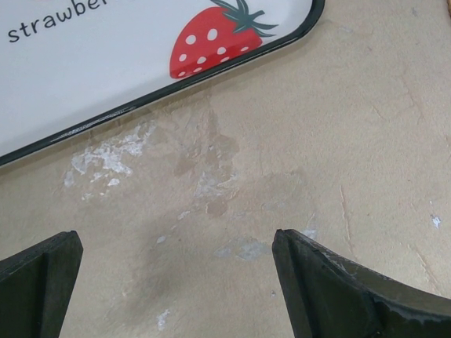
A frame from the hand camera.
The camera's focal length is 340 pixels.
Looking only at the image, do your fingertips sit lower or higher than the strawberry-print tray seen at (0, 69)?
lower

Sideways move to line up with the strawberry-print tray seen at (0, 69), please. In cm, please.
14.2 to the left

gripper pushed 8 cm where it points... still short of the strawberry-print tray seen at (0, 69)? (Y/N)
Y

